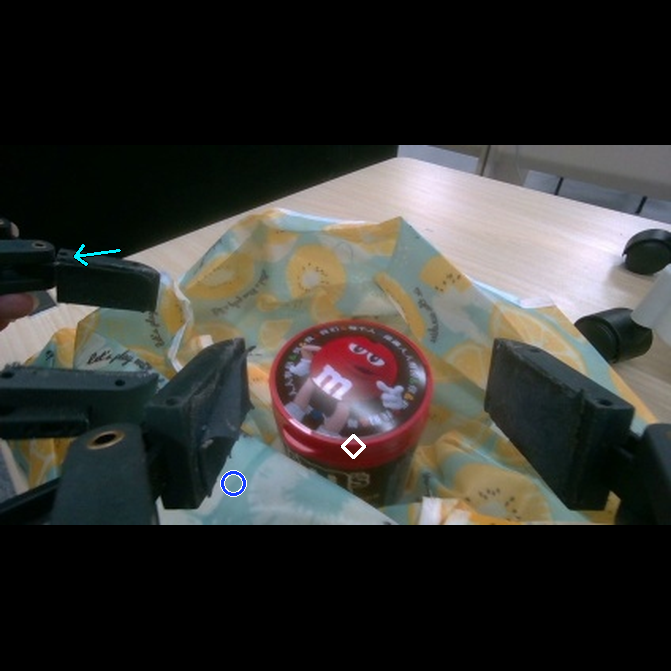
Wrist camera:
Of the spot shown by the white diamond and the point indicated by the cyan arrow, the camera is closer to the spot shown by the white diamond.
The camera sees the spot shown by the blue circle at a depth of 11.0 cm.
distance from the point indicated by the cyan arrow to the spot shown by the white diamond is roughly 14.3 cm
